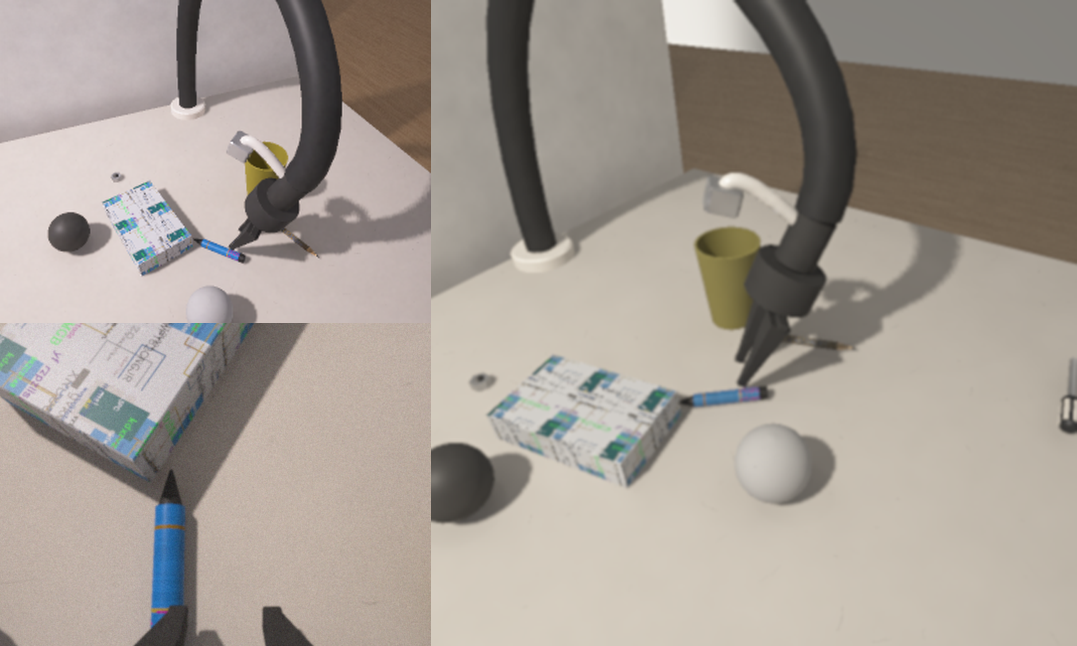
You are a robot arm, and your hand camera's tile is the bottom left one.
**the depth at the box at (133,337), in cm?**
19.6 cm

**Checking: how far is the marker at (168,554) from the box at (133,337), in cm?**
10.6 cm

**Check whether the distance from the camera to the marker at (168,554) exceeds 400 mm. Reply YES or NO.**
NO

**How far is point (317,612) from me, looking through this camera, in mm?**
189 mm

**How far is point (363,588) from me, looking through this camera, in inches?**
7.5 in

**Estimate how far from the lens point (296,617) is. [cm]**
18.9 cm

